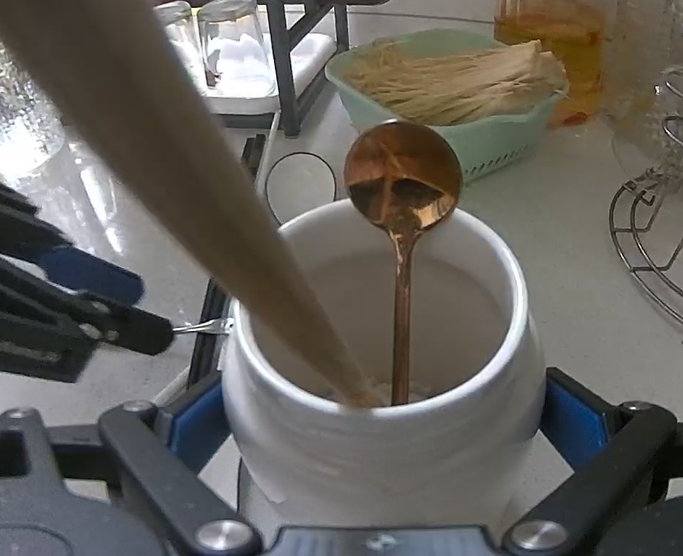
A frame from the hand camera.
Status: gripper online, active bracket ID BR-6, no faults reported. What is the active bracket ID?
The active bracket ID is BR-6.
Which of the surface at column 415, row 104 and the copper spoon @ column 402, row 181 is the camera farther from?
the surface at column 415, row 104
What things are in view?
I can see a white jar holding a copper-coloured spoon and a wooden stick, a green basket of pale strands, glasses, a wire rack and gripper parts.
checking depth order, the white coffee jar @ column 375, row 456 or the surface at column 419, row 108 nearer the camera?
the white coffee jar @ column 375, row 456
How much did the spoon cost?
I can't tell the spoon's price from a photo.
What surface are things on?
They are on a pale, light-grey countertop that looks like part of a kitchen.
